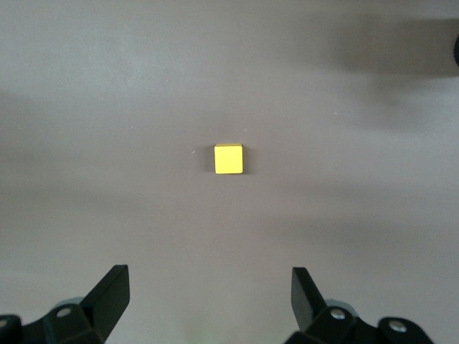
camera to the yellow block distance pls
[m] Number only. 0.501
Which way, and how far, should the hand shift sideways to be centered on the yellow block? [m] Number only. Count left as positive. -0.009
